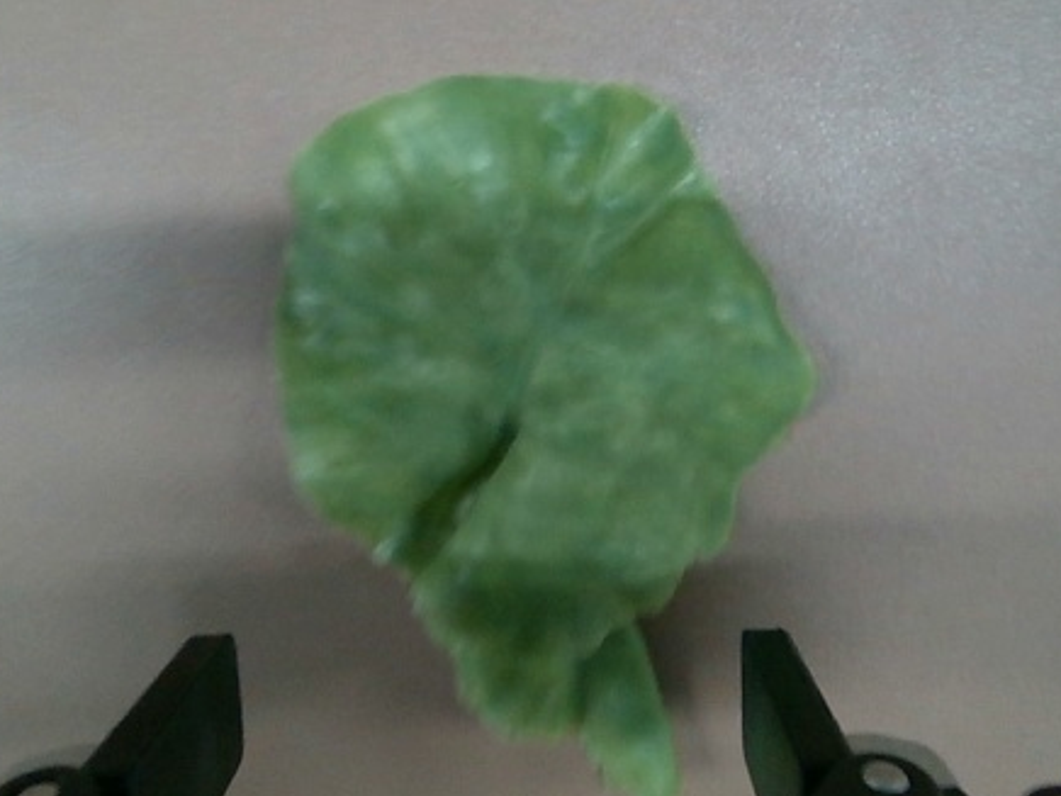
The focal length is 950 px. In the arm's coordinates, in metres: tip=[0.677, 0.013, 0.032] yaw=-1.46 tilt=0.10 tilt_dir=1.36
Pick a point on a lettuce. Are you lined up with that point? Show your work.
Lettuce: at (526, 429)
Going straight down, the gripper lands at: (504, 612)
Gap right in the image ≈ 0.005 m
Gap up in the image ≈ 0.034 m
Image right, in the arm's axes = (cos(yaw), sin(yaw)) = (cos(-1.46), sin(-1.46)) = (0.111, -0.994)
Image up, in the arm's axes = (-sin(yaw), cos(yaw)) = (0.994, 0.111)
Move = gap right × image right + gap up × image up = 0.005 × (0.111, -0.994) + 0.034 × (0.994, 0.111) = (0.034, -0.001) m
Goal = tip + move = (0.677, 0.013) + (0.034, -0.001) = (0.711, 0.012) m
Length of the move = √(0.034² + (-0.001)²) = 0.034 m
Lined up (within 0.02 m)? 0.034 ≥ 0.02, so no
